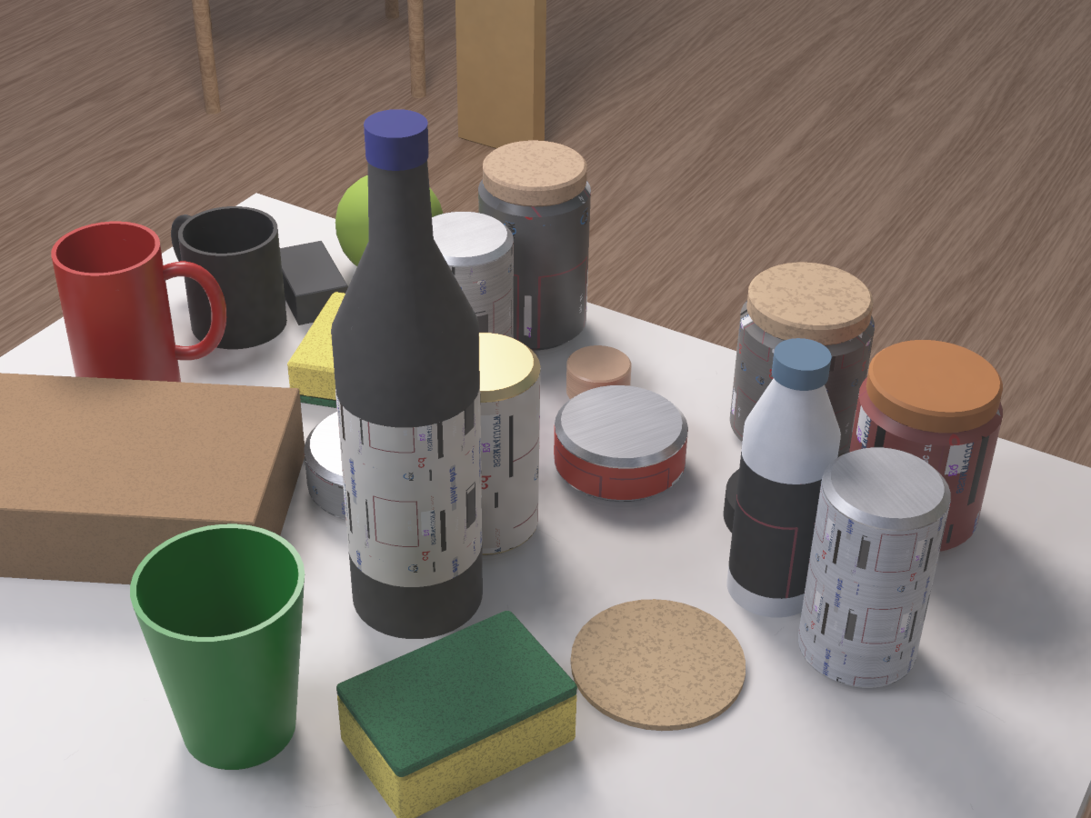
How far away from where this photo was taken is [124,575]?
91.5 centimetres

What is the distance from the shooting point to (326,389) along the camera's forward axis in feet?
3.46

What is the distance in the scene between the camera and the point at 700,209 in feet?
8.57

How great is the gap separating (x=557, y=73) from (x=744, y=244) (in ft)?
2.31

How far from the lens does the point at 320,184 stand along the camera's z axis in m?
2.66

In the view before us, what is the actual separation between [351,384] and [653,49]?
8.065 feet

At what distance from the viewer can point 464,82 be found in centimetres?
273.2

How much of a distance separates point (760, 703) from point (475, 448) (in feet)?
0.68

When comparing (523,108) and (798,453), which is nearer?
(798,453)

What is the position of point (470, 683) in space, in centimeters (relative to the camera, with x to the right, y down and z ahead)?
(-3.8, 14.1, 80.5)

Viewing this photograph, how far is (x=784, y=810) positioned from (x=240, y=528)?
31.1cm

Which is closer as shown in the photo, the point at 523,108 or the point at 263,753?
the point at 263,753

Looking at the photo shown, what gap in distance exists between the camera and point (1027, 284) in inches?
95.87

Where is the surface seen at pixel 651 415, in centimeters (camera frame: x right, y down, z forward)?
(6.8, 0.4, 100.2)

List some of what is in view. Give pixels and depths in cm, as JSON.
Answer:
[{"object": "jar", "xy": [935, 419], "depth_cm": 88.9}, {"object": "box", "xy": [309, 279], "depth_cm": 114.5}]

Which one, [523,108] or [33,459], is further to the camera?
[523,108]

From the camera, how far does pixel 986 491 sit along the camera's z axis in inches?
39.41

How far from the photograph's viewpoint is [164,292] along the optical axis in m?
1.03
